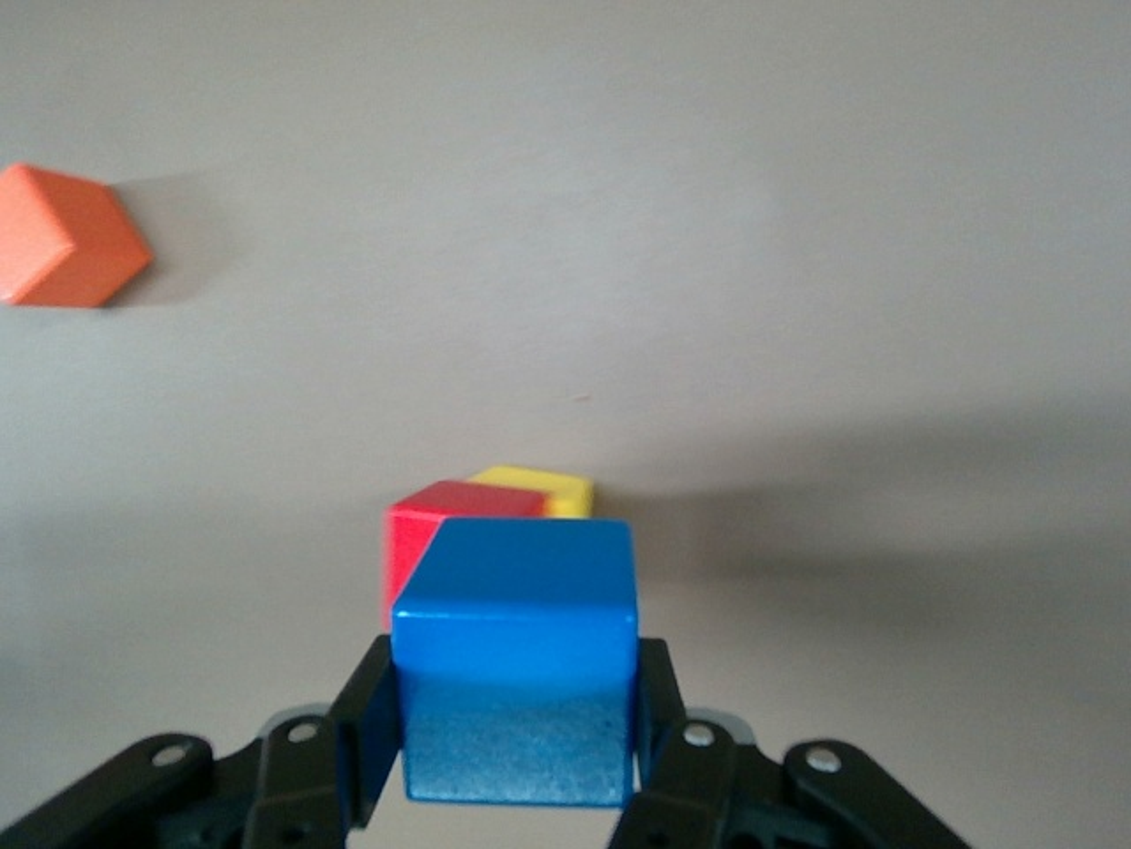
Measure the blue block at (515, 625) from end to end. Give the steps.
Real span ≈ 6.5 cm
Edges: (515, 519), (515, 803)
Apparent span = 803 − 519 = 284 px
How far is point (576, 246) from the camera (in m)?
0.32
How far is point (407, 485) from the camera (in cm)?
35.1
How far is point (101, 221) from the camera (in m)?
0.34
